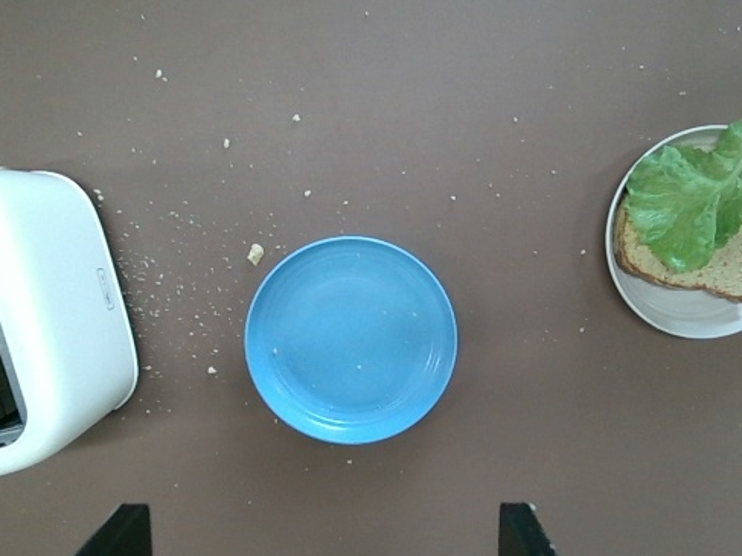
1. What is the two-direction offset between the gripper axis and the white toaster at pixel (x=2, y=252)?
23.6cm to the left and 6.9cm up.
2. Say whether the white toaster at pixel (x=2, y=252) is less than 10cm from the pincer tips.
No.
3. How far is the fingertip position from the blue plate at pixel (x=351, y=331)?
40.3cm.
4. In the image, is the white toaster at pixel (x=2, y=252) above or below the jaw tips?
Above.
